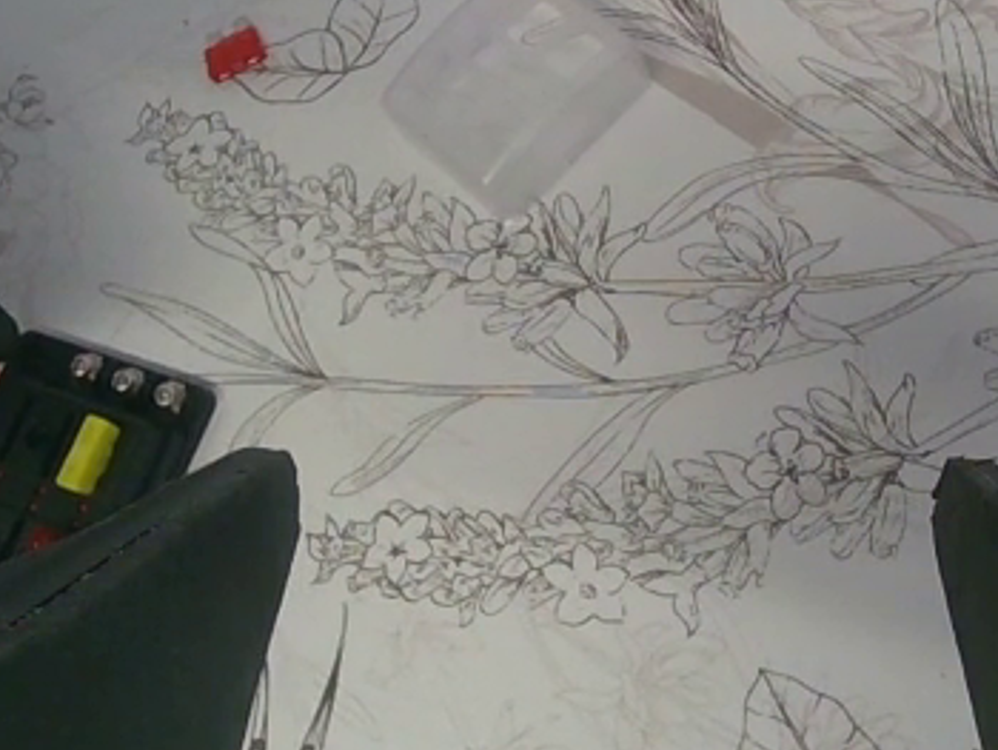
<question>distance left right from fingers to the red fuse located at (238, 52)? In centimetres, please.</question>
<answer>11.8 left</answer>
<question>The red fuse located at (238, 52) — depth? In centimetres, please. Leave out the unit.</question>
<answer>35.2</answer>
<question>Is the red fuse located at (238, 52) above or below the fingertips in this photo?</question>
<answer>above</answer>
